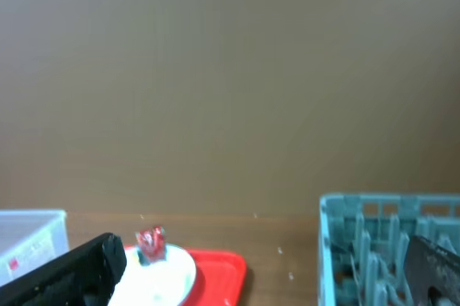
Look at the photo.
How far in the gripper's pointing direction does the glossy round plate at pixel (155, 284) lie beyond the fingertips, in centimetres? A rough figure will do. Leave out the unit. 25
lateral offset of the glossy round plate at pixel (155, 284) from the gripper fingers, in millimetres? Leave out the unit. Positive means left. +166
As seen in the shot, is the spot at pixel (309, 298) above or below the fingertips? below
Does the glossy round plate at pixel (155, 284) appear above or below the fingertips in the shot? below
